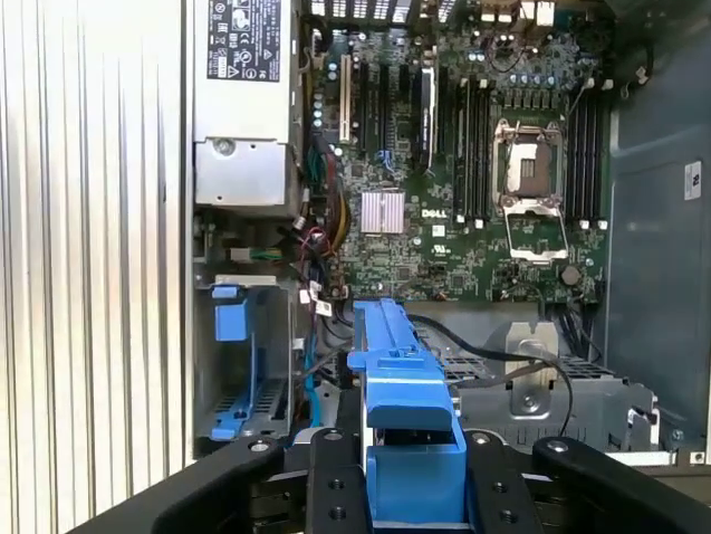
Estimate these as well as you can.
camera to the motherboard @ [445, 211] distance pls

Approximately 18.9 inches.

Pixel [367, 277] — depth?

Approximately 18.8 inches.

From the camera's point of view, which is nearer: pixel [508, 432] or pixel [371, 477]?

Pixel [371, 477].

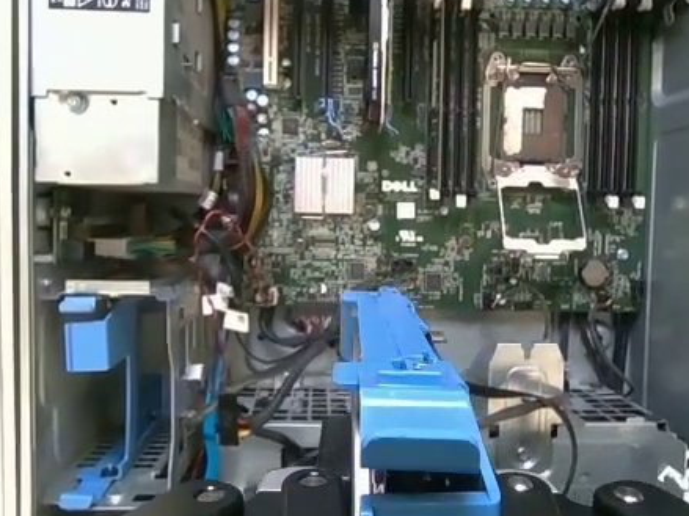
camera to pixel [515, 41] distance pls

Approximately 18.6 inches.

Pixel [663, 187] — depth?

Approximately 18.5 inches.

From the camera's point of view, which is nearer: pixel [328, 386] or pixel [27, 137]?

Pixel [27, 137].

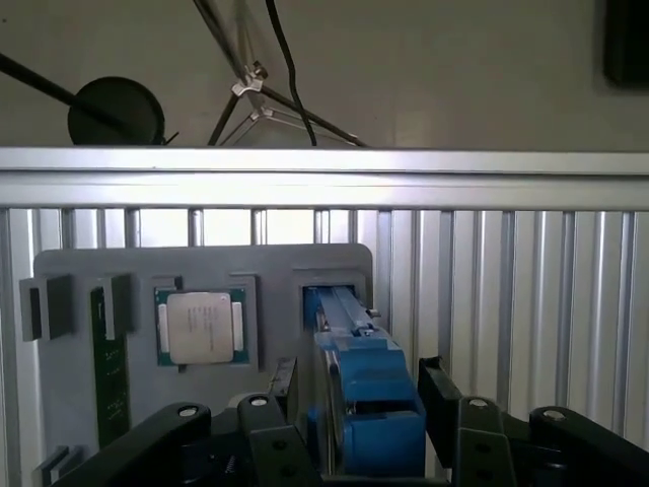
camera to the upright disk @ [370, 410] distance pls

Approximately 4.1 inches.

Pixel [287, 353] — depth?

Approximately 9.6 inches.

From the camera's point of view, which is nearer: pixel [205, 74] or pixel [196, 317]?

Pixel [196, 317].

